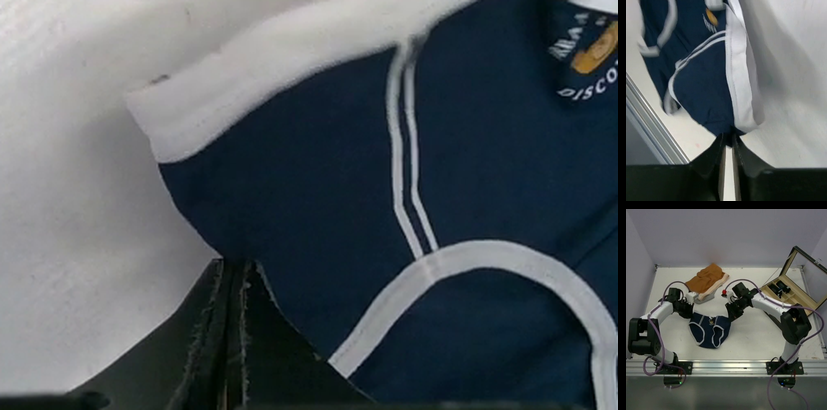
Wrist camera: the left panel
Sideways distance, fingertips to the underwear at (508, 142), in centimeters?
7.7 centimeters right
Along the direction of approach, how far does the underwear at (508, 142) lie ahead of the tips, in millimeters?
Around 47 millimeters
